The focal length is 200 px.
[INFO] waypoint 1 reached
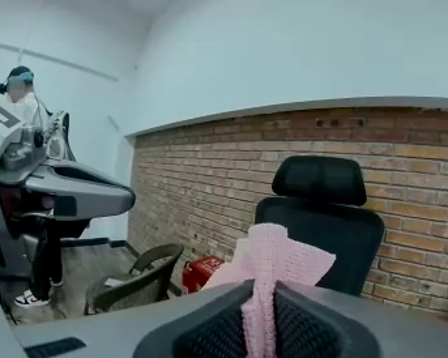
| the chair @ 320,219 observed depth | 83.1 cm |
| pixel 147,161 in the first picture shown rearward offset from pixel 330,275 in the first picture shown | 172.4 cm |
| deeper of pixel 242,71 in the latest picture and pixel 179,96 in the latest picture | pixel 179,96 in the latest picture |
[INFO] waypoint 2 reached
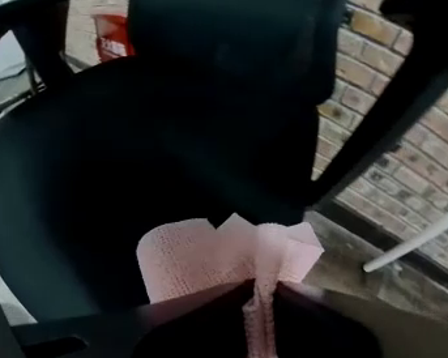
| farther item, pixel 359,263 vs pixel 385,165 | pixel 359,263 |
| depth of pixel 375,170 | 51.4 cm |
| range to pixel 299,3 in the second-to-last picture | 96.8 cm |
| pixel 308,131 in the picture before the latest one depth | 105.7 cm |
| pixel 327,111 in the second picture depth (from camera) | 49.3 cm |
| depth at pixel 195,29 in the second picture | 36.9 cm |
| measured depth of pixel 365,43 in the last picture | 32.9 cm |
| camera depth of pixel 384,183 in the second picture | 52.1 cm |
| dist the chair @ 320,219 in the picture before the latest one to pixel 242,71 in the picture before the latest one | 107.7 cm |
